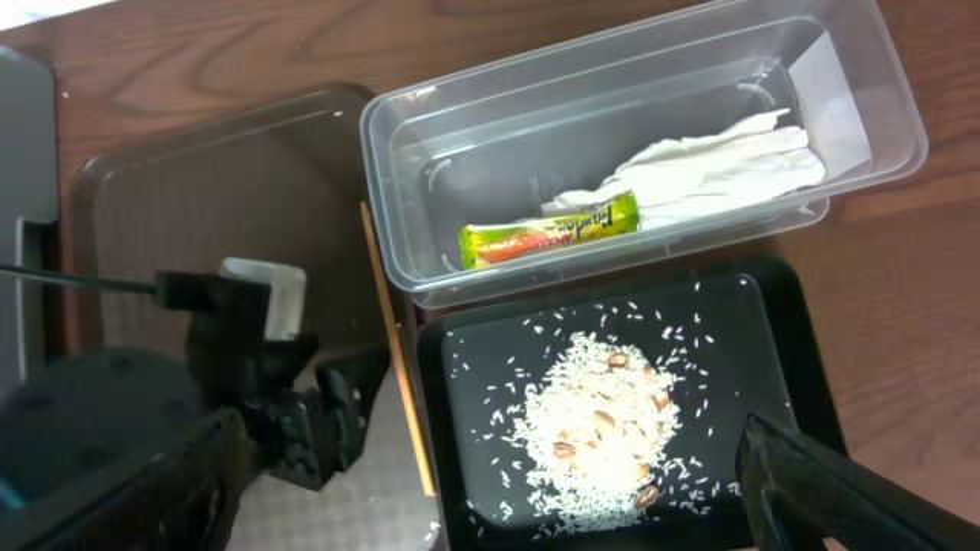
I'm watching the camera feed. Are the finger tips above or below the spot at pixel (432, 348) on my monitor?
Below.
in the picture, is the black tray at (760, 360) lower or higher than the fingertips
Higher.
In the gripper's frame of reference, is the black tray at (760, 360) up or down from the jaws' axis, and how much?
Down: 13.7 centimetres.
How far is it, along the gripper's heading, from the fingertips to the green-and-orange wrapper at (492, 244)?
27.5 centimetres.
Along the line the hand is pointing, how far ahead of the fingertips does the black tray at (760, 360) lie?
23.2 centimetres.
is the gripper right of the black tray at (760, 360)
No.
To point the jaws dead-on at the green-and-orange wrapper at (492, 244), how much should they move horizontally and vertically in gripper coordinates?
Right: 0.3 centimetres, down: 6.3 centimetres.
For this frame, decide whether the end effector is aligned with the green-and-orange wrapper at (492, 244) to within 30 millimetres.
No.
